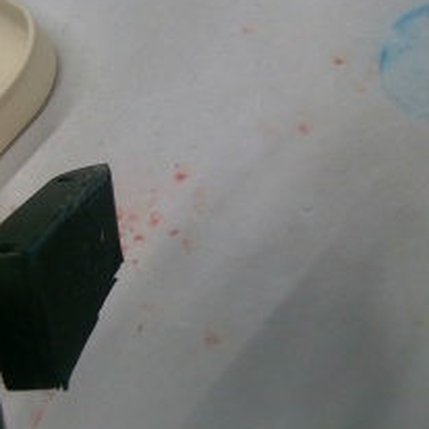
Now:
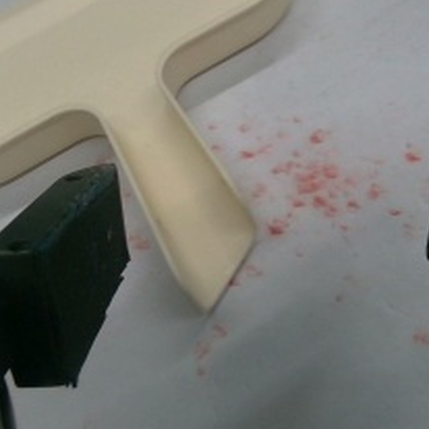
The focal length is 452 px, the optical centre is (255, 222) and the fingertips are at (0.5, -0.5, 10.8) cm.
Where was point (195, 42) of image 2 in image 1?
out of view
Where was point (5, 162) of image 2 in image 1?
out of view
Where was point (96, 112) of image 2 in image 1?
out of view
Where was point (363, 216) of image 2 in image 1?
[149, 245]
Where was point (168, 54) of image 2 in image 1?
out of view
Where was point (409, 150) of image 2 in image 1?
[178, 170]
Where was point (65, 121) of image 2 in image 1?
out of view
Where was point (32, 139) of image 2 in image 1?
out of view
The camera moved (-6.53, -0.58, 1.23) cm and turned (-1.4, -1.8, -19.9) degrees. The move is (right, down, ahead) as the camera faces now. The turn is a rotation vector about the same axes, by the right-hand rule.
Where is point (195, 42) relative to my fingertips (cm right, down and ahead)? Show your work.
Same point in image 1: out of view, so can't triangulate
Depth ≈ 16.1 cm
Right of the camera = (x - centre x) · depth / focal length = (195 - 255) · 16.1 / 452 = -2.1 cm
Down from the camera = (y - centre y) · depth / focal length = (42 - 222) · 16.1 / 452 = -6.4 cm
Offset = (right, down, depth) - fingertips = (-2.1, -6.4, 16.1) - (0.5, -0.5, 10.8) = (-2.6, -5.9, 5.3) cm
Is that point where the fingertips would close? no
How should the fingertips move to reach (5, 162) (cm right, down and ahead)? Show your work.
Same point in image 1: out of view, so can't triangulate
Depth ≈ 16.2 cm
Right of the camera = (x - centre x) · depth / focal length = (5 - 255) · 16.2 / 452 = -9.0 cm
Down from the camera = (y - centre y) · depth / focal length = (162 - 222) · 16.2 / 452 = -2.2 cm
Offset = (right, down, depth) - fingertips = (-9.0, -2.2, 16.2) - (0.5, -0.5, 10.8) = (-9.5, -1.7, 5.4) cm
Is that point where the fingertips would close? no
